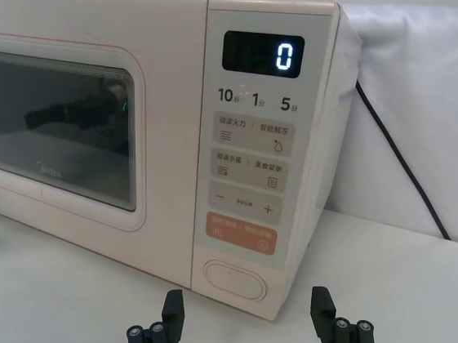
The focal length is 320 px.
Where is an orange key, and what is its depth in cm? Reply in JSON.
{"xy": [241, 232], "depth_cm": 25.0}
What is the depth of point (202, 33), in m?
0.21
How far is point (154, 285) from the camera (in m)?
0.32
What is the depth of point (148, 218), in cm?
28.5
